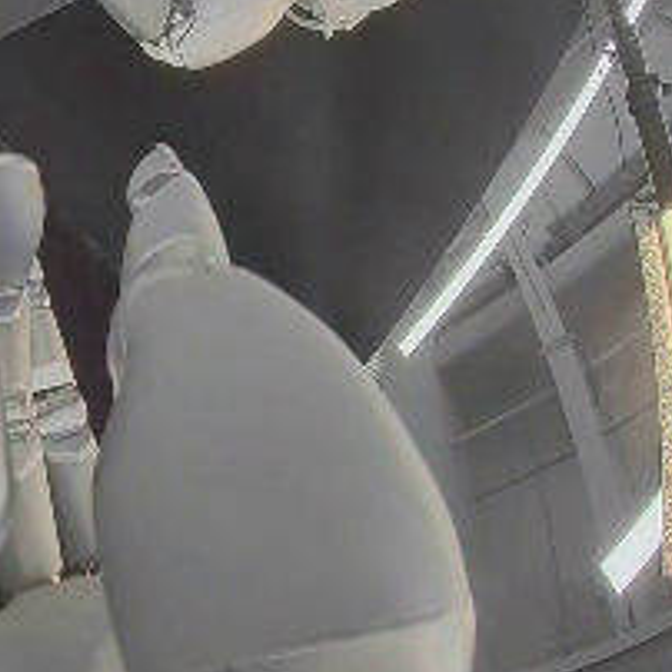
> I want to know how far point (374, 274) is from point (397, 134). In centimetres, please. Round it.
Around 30 centimeters.
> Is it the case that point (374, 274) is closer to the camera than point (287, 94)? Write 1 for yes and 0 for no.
0
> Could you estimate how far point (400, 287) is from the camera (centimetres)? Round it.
Around 124 centimeters.
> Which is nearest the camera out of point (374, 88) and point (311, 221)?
Point (374, 88).
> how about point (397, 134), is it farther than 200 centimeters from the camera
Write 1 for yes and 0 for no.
0
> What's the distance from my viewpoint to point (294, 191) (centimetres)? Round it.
Around 99 centimeters.
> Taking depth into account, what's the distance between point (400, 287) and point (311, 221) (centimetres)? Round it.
Around 32 centimeters.
